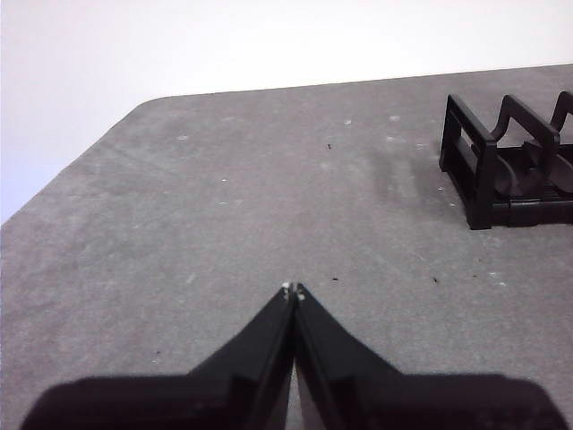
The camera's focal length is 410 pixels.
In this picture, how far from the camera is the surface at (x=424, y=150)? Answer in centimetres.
48.0 centimetres
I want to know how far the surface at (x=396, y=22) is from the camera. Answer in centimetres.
69.2 centimetres
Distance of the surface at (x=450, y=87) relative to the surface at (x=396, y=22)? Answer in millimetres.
147 millimetres
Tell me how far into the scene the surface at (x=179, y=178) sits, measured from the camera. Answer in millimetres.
480 millimetres
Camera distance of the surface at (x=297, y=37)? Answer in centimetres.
71.2 centimetres
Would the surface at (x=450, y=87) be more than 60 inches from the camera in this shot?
nope
